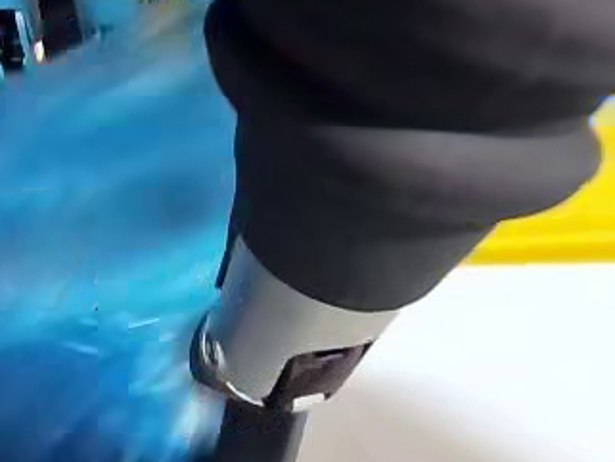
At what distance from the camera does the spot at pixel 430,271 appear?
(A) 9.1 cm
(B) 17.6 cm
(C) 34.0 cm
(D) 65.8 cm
A

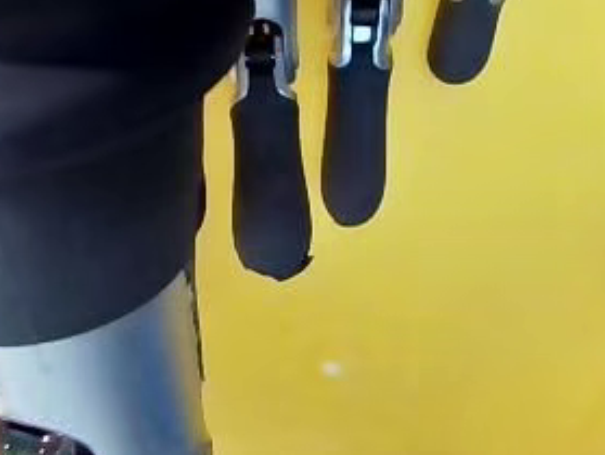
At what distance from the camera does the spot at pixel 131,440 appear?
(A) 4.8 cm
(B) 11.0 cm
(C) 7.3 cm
C

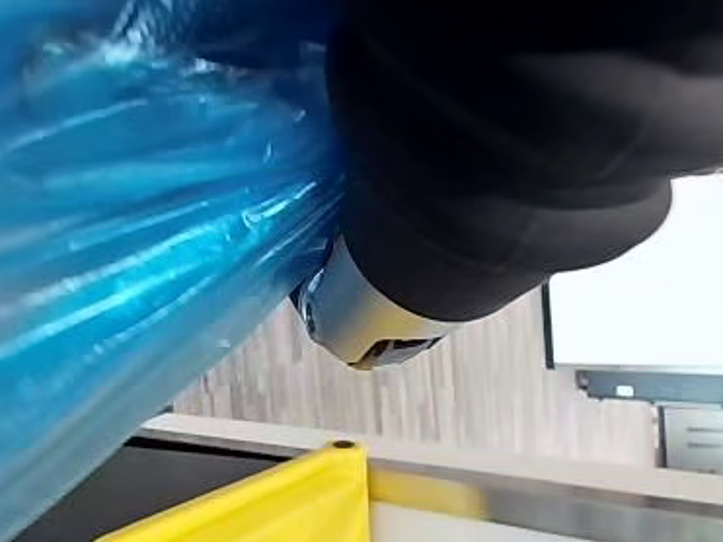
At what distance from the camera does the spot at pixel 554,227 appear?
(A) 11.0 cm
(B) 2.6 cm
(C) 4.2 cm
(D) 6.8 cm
A

